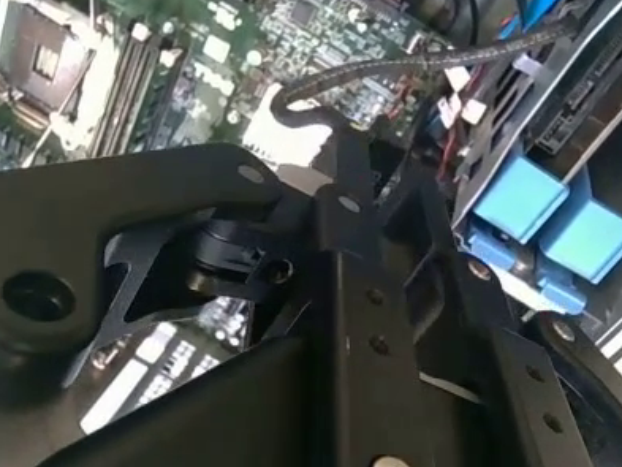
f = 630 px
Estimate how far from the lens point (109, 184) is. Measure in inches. About 4 inches.
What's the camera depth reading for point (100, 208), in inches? About 4 inches.
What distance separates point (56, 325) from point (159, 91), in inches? About 13 inches.
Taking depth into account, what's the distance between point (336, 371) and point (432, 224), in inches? About 3 inches.
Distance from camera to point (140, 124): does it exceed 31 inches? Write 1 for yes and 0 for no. 0
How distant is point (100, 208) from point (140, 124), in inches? About 12 inches.
